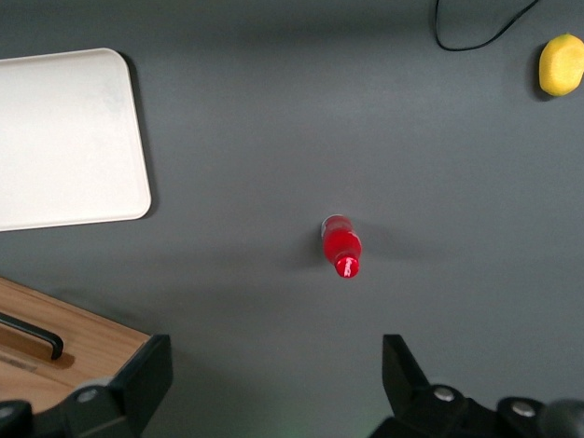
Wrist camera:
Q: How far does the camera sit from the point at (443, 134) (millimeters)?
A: ~566 millimeters
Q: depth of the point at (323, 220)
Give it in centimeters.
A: ~60.3 centimeters
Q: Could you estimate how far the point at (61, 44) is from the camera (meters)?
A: ~0.561 meters
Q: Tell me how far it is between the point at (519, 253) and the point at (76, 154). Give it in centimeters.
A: ~76.4 centimeters
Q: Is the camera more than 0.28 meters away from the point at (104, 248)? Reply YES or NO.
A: YES
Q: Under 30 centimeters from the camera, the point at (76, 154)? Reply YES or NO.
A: NO
